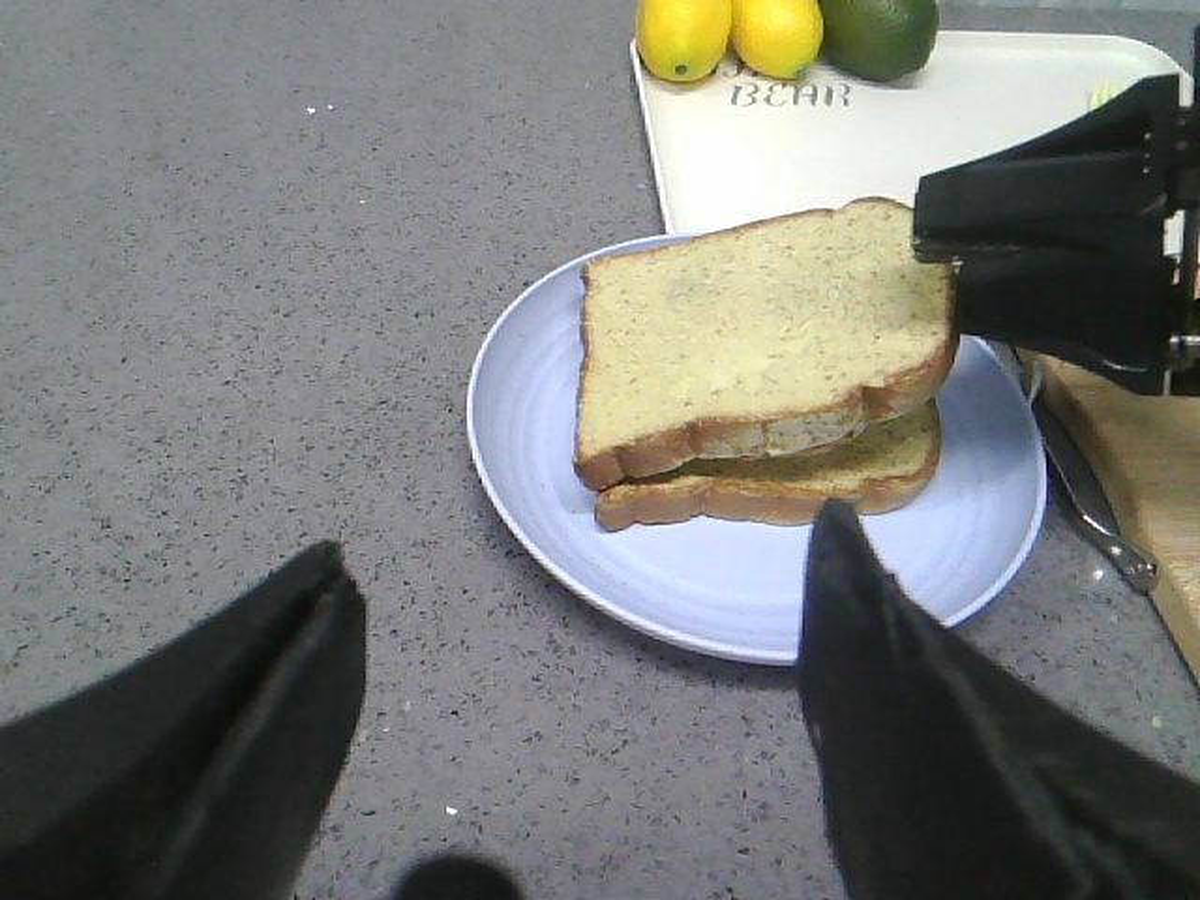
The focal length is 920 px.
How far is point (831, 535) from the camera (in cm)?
11.3
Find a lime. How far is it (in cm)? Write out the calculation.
Position in the image: (876, 30)
Edge pixels: (824, 41), (934, 41)
Size in pixels = 934 − 824 = 110 px
True size ≈ 6.8 cm
Depth = focal length × true size ÷ size in pixels = 920 × 6.8 ÷ 110 = 56.9 cm
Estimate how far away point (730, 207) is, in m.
0.508
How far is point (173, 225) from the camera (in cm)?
47.5
